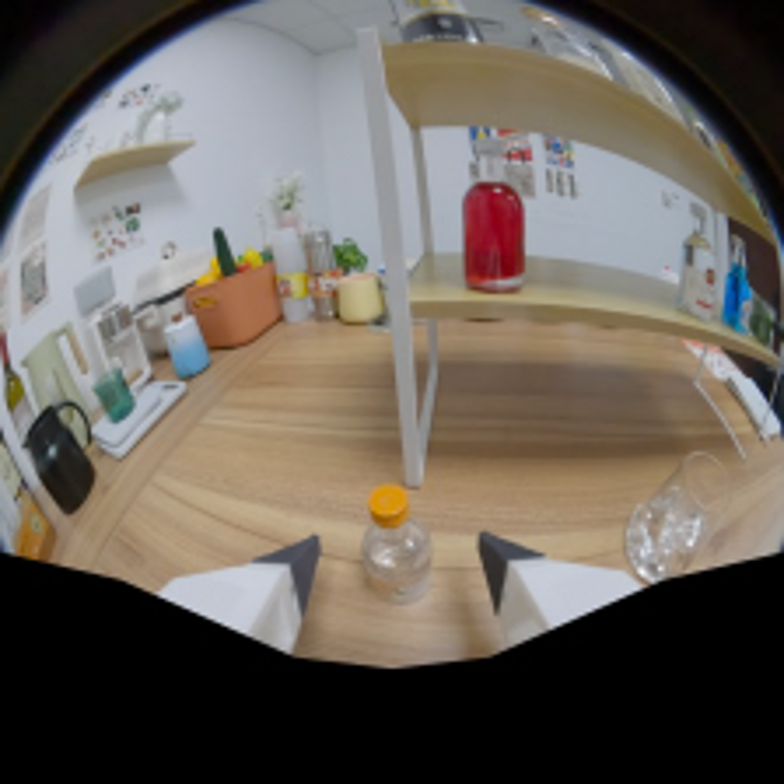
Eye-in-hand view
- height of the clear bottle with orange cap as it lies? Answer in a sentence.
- It stands 9.8 cm high.
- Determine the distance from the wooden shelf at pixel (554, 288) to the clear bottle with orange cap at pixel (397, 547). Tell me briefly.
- ~18.5 cm
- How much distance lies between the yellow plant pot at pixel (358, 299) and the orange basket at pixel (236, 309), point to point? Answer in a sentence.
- That's roughly 24.8 cm.
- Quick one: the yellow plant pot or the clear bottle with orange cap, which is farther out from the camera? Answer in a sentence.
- The more distant is the yellow plant pot.
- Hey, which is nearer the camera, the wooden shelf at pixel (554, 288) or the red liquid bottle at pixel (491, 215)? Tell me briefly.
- Going with the red liquid bottle.
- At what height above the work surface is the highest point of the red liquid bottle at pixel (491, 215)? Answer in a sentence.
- Its top is 25.0 cm up.
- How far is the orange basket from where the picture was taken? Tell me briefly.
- Somewhere near 53.6 cm.
